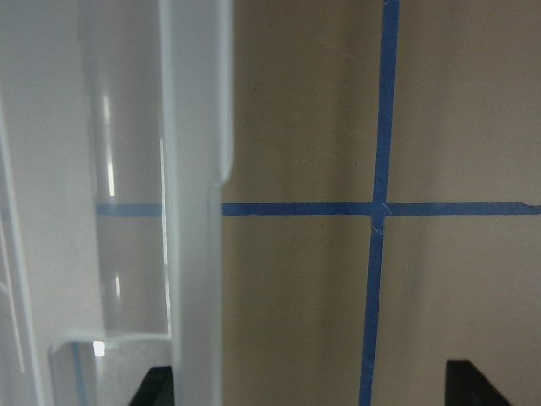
I'm trying to figure out if point <282, 372> or point <355, 126> is closer to the camera. Which?
Answer: Looks like point <355, 126>.
What is the distance between the camera and point <382, 366>?
Answer: That's 0.343m.
Q: distance between point <121, 308> and point <382, 366>?
Answer: Estimated: 0.205m.
Report the depth value at point <121, 308>.
Answer: I'd say 0.329m.
Using depth, how far is point <440, 288> from point <248, 200>?
Answer: Somewhere around 0.157m.
So how far away from us is point <118, 229> in this picture?
Answer: 0.314m from the camera.
